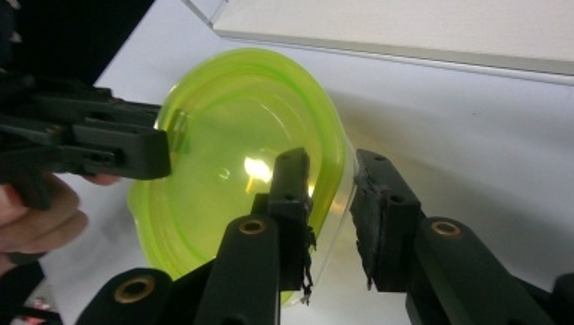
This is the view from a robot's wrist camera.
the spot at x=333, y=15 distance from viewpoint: 21.3cm
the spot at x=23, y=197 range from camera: 16.4cm
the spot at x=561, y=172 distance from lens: 12.2cm
